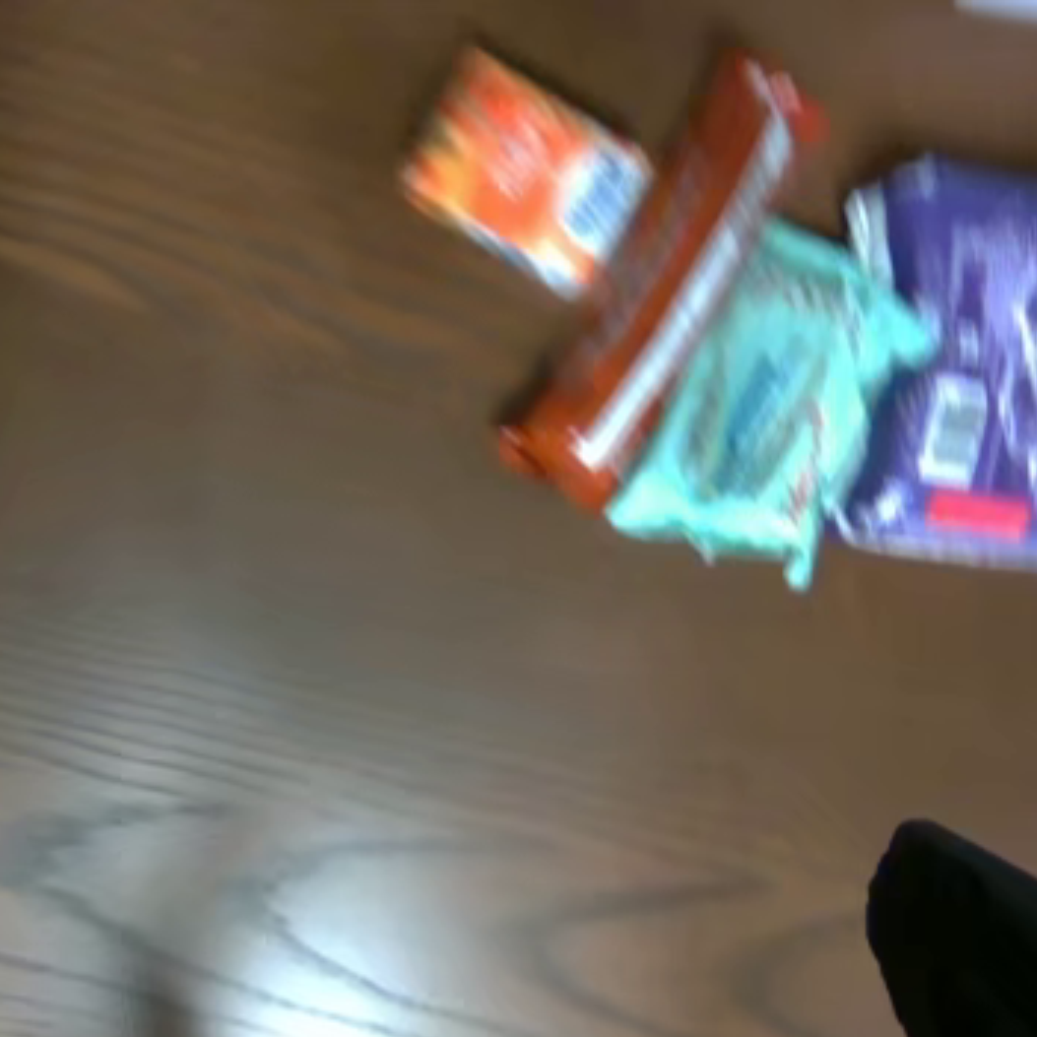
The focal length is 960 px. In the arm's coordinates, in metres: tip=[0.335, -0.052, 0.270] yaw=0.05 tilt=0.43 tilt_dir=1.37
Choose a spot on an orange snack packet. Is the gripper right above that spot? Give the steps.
Orange snack packet: pixel (527, 175)
Where the gripper would land: (326, 591)
Gap right in the picture ≈ 0.068 m
Gap up in the picture ≈ 0.152 m
Picture right, in the arm's axes = (cos(yaw), sin(yaw)) = (cos(0.05), sin(0.05)) = (0.999, 0.050)
Picture up, in the arm's axes = (-sin(yaw), cos(yaw)) = (-0.050, 0.999)
Move = gap right · picture right + gap up · picture up = 0.068 · (0.999, 0.050) + 0.152 · (-0.050, 0.999) = (0.060, 0.155) m
New position = tip + move = (0.335, -0.052) + (0.060, 0.155) = (0.395, 0.103) m
Distance to move = √(0.060² + 0.155²) = 0.166 m
Lined up (within 0.02 m)? 0.166 ≥ 0.02, so no
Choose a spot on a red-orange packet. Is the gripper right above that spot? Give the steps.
Red-orange packet: pixel (571, 441)
Where the gripper would land: (326, 591)
Gap right in the picture ≈ 0.088 m
Gap up in the picture ≈ 0.059 m
Picture right, in the arm's axes = (cos(yaw), sin(yaw)) = (cos(0.05), sin(0.05)) = (0.999, 0.050)
Picture up, in the arm's axes = (-sin(yaw), cos(yaw)) = (-0.050, 0.999)
Move = gap right · picture right + gap up · picture up = 0.088 · (0.999, 0.050) + 0.059 · (-0.050, 0.999) = (0.085, 0.063) m
New position = tip + move = (0.335, -0.052) + (0.085, 0.063) = (0.420, 0.011) m
Distance to move = √(0.085² + 0.063²) = 0.106 m
Lined up (within 0.02 m)? 0.106 ≥ 0.02, so no
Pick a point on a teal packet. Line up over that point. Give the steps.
Teal packet: pixel (737, 486)
Where the gripper would land: (326, 591)
Gap right in the picture ≈ 0.146 m
Gap up in the picture ≈ 0.043 m
Picture right, in the arm's axes = (cos(yaw), sin(yaw)) = (cos(0.05), sin(0.05)) = (0.999, 0.050)
Picture up, in the arm's axes = (-sin(yaw), cos(yaw)) = (-0.050, 0.999)
Move = gap right · picture right + gap up · picture up = 0.146 · (0.999, 0.050) + 0.043 · (-0.050, 0.999) = (0.144, 0.050) m
New position = tip + move = (0.335, -0.052) + (0.144, 0.050) = (0.479, -0.002) m
Distance to move = √(0.144² + 0.050²) = 0.152 m
Lined up before the move (within 0.02 m)? 0.152 ≥ 0.02, so no
